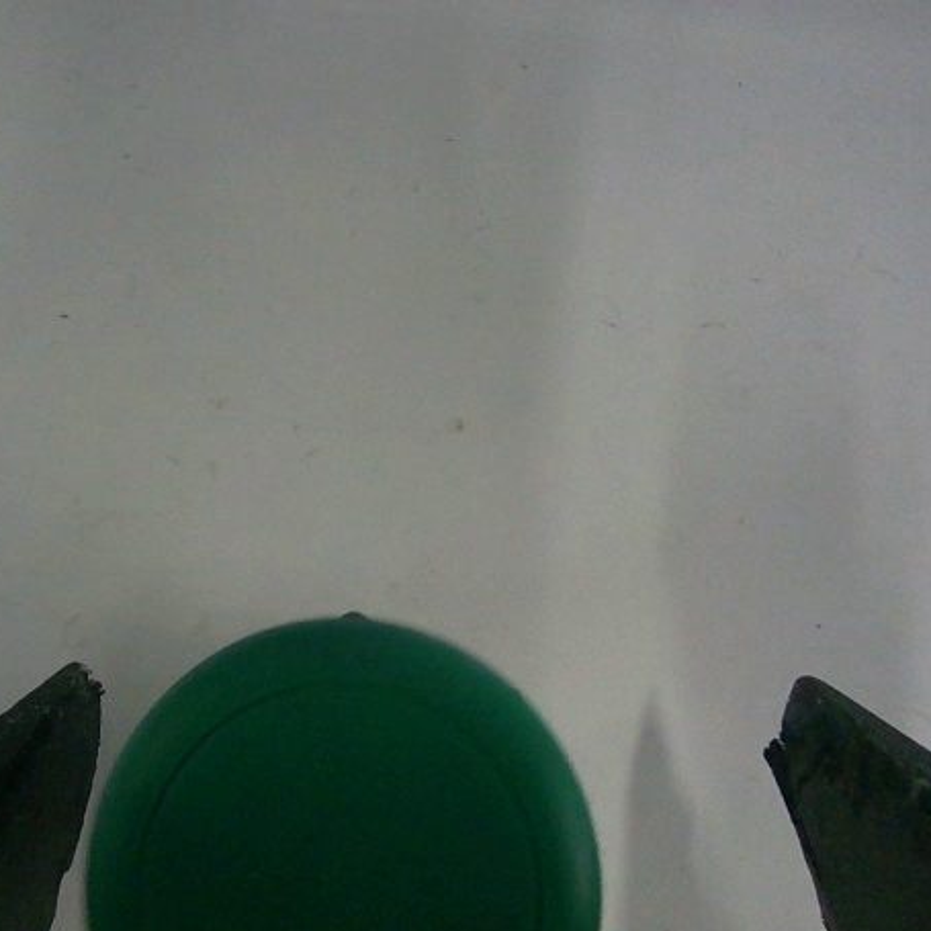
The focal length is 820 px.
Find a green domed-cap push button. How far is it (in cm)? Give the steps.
Position in the image: (338, 807)
Opposite edges: (103, 800), (582, 800)
Apparent span = 582 - 103 = 479 px
True span: about 4.4 cm
Depth = focal length * true span / apparent span = 820 * 4.4 / 479 = 7.5 cm
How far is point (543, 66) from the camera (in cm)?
16.4
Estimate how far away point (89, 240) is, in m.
0.157
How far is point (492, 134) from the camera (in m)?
0.161
